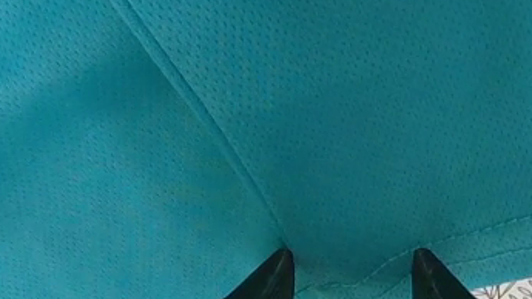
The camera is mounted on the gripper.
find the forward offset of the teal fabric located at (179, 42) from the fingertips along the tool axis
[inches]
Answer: 0.7 inches
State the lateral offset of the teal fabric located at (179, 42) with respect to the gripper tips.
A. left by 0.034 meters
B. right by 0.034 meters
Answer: A
